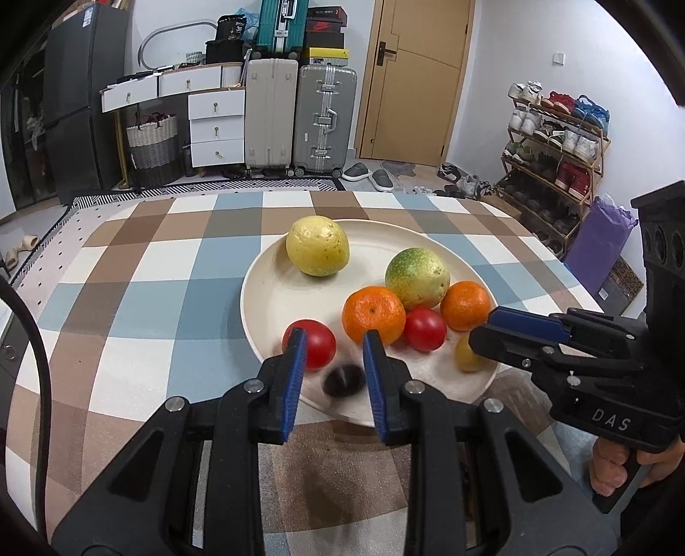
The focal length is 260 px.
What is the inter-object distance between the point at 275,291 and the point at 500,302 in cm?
21.8

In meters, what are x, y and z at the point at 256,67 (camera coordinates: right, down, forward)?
(-0.437, -1.116, 1.104)

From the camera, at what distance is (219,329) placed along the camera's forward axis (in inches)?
6.85

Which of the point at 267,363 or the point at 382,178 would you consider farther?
the point at 382,178

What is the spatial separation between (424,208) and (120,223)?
1.436 feet

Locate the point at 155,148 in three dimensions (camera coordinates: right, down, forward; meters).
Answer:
(-1.092, -0.726, 1.201)

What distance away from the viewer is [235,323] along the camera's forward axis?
180 mm

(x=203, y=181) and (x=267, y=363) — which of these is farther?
(x=203, y=181)

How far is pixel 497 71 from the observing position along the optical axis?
1.34m

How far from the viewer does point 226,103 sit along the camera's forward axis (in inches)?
47.22

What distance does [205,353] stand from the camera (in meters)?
0.16

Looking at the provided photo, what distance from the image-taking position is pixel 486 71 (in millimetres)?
1457

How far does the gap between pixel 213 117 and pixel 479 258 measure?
156.4 centimetres

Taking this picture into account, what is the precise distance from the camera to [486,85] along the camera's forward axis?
152.2cm

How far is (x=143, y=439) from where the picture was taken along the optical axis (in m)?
0.05

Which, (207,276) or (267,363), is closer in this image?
(267,363)

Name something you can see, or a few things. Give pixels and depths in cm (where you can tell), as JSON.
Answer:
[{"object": "shoe rack", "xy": [552, 141]}, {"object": "wooden door", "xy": [411, 77], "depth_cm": 167.7}, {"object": "dark fridge", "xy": [81, 99]}]

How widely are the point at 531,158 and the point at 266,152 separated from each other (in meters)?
1.66
